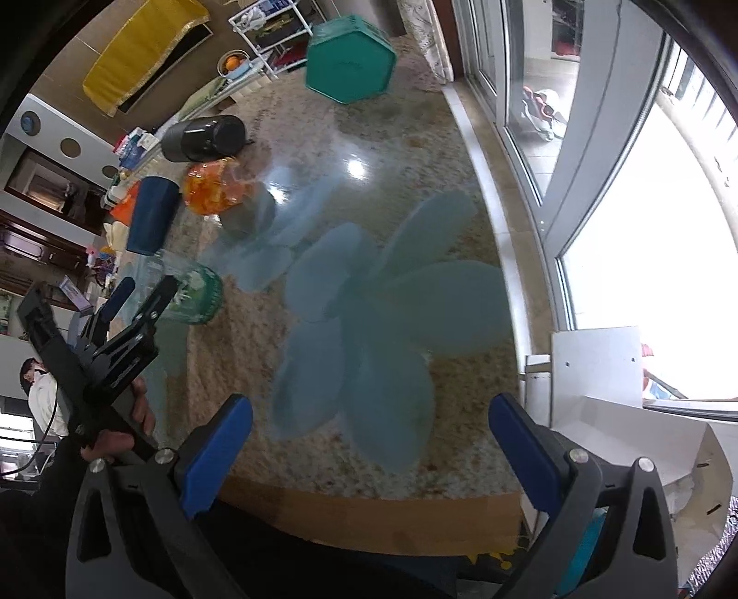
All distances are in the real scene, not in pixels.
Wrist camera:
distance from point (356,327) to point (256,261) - 127 mm.
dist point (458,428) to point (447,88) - 1662 mm.
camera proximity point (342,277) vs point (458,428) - Point (458,428).
